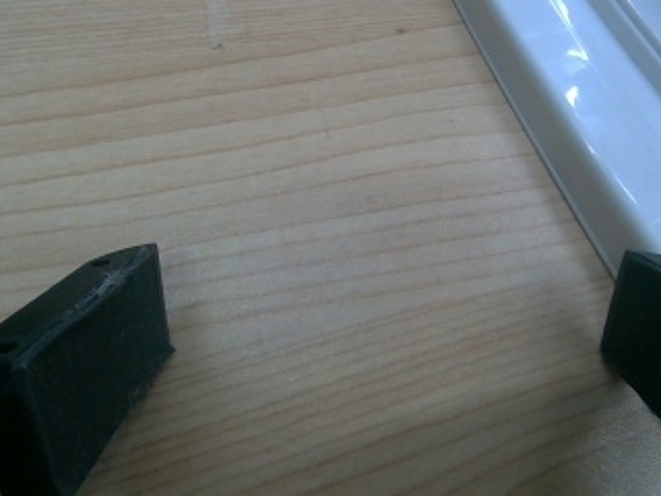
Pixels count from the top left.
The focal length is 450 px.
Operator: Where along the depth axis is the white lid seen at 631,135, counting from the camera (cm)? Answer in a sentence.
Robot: The white lid seen at 631,135 lies at roughly 11.3 cm from the camera.
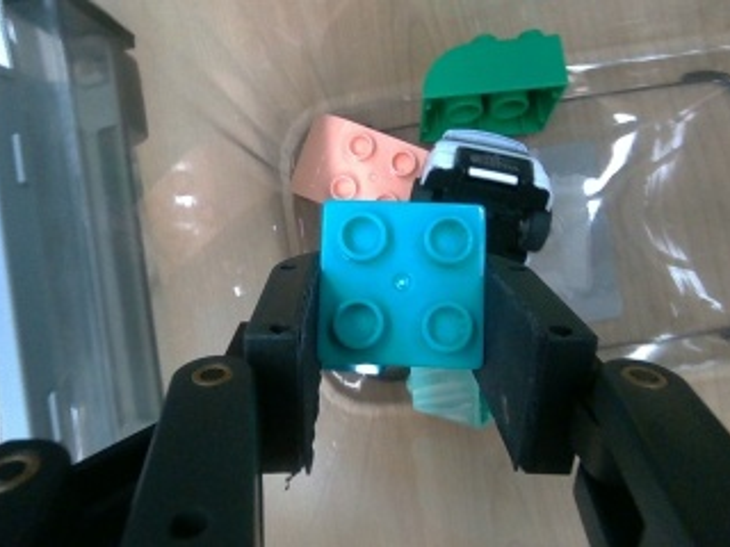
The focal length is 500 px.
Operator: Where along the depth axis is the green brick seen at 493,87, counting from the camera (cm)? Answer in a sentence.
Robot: The green brick seen at 493,87 lies at roughly 16.6 cm from the camera.
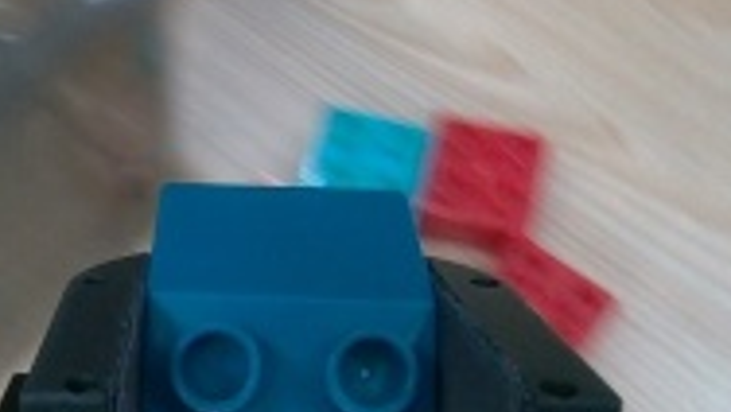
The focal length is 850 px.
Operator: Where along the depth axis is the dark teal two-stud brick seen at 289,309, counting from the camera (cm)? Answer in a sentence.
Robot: The dark teal two-stud brick seen at 289,309 lies at roughly 9.4 cm from the camera.
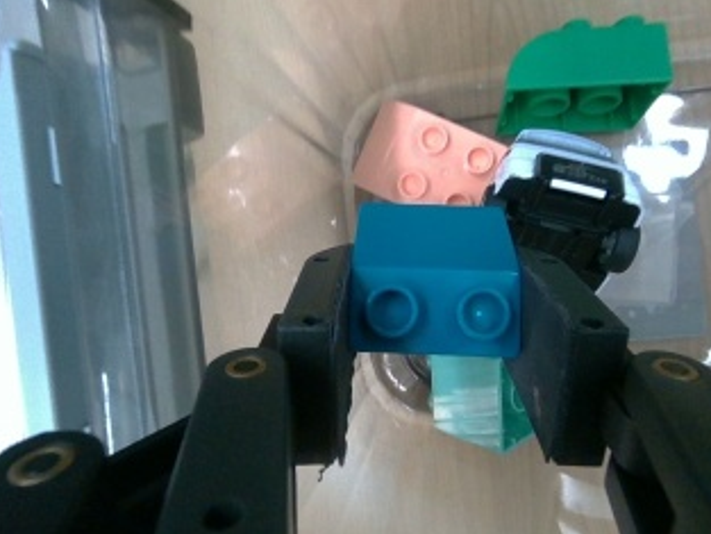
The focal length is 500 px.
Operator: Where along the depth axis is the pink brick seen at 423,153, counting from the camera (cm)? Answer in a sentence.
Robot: The pink brick seen at 423,153 lies at roughly 16.1 cm from the camera.
